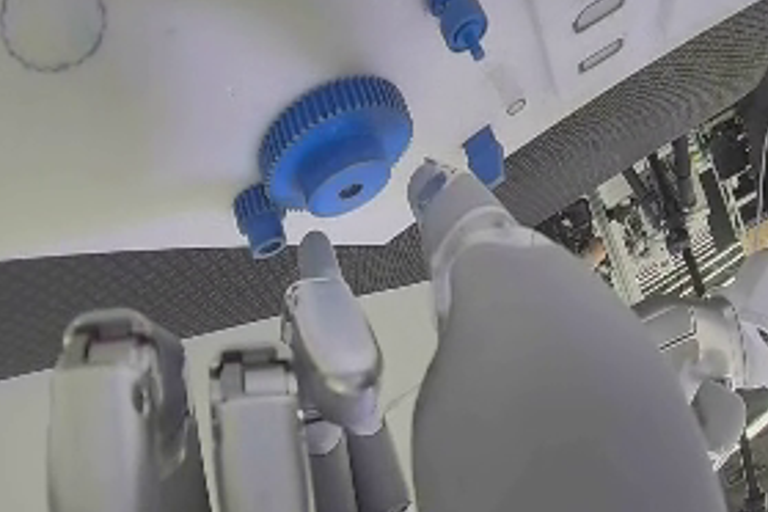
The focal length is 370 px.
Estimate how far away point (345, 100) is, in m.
0.119
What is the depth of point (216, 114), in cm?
10.1
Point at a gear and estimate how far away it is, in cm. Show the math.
Position in the image: (339, 150)
Edge pixels: (269, 188), (406, 106)
Size in pixels = √((406 − 269)² + (188 − 106)²) = 160 px
Actual size ≈ 5.7 cm
Depth = focal length × actual size / size in pixels = 370 × 5.7 / 160 = 13.2 cm
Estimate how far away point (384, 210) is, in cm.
24.7
